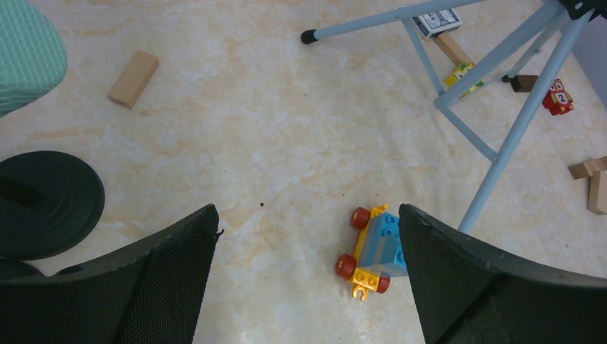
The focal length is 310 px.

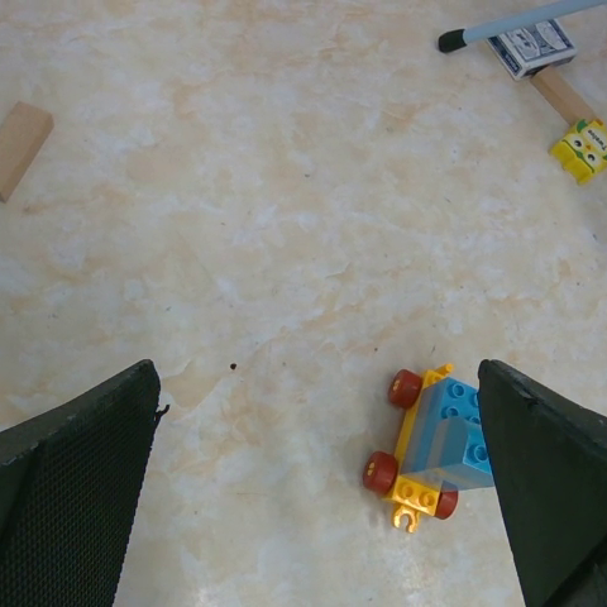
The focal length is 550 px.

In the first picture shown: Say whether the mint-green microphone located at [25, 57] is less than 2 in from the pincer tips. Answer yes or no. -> no
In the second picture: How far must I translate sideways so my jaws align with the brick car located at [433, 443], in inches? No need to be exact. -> Taken left-right from the claw, the brick car located at [433, 443] is located 3 in right.
